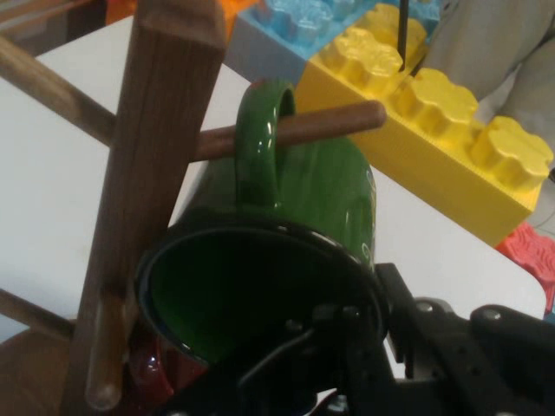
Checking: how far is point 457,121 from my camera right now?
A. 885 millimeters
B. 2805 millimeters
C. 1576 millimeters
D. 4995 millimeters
A.
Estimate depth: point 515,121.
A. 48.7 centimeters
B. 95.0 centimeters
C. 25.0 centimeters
B.
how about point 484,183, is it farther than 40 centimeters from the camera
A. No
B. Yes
B.
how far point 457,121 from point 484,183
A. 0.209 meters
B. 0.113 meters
B.
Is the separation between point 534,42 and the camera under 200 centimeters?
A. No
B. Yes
B.
